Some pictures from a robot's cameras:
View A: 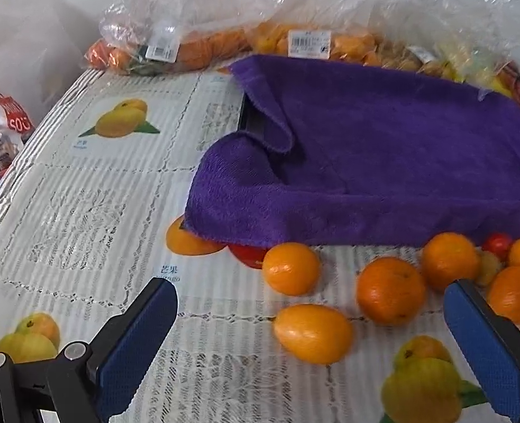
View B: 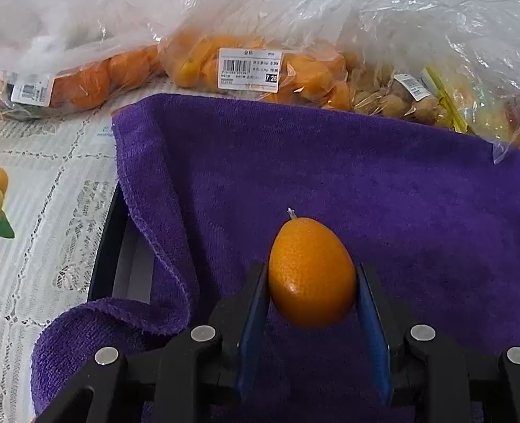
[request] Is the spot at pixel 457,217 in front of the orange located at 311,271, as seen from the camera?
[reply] No
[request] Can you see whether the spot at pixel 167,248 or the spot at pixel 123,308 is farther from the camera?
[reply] The spot at pixel 167,248
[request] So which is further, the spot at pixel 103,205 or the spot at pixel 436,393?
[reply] The spot at pixel 103,205
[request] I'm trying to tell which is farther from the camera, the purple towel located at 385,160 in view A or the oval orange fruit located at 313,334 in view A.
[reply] The purple towel
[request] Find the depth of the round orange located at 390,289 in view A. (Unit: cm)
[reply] About 16.3 cm
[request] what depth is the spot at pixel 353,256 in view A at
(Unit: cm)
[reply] About 21.2 cm
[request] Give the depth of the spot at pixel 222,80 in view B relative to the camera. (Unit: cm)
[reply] About 26.5 cm
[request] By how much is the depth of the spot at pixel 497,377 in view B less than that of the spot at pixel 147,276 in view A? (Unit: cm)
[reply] 14.5 cm
